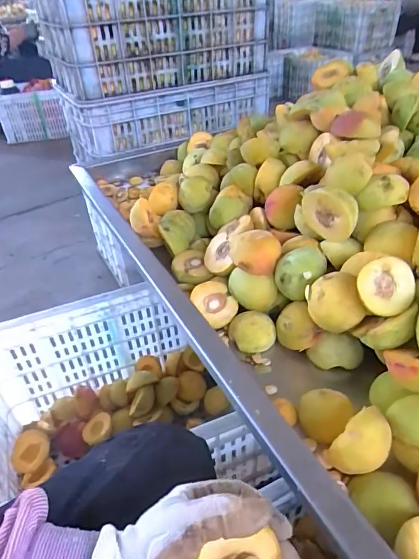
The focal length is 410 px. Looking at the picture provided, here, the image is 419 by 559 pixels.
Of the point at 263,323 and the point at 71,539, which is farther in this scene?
the point at 263,323

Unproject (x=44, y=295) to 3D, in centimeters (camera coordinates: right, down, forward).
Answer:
(-49.8, 4.8, 124.7)

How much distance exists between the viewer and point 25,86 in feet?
8.12

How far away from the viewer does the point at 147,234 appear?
0.61 metres

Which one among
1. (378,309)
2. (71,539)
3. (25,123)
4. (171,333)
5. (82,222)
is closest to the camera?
(71,539)

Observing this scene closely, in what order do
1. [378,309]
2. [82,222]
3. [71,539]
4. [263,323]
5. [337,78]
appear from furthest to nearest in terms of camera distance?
[82,222]
[337,78]
[263,323]
[378,309]
[71,539]

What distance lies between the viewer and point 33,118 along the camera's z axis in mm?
2423

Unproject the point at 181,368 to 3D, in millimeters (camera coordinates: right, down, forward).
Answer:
(-62, 193, 902)

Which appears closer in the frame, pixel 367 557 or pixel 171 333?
pixel 367 557

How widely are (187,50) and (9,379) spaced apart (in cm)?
81.5

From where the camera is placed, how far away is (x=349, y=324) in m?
0.42

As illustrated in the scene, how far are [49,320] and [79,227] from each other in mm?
929

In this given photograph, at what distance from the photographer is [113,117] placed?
3.139 ft

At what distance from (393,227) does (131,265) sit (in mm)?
830

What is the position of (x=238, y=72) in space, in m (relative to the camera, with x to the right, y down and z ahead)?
(0.077, -0.541, 1.083)

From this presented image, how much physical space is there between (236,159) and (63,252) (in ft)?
3.33

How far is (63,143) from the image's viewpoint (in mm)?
2460

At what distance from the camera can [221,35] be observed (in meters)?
1.00

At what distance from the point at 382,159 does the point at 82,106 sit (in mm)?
696

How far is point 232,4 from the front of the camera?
98.8 cm

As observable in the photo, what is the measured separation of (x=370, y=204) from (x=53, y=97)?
225.5 centimetres

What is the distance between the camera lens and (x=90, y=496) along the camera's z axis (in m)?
0.30

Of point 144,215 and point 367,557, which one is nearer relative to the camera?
point 367,557
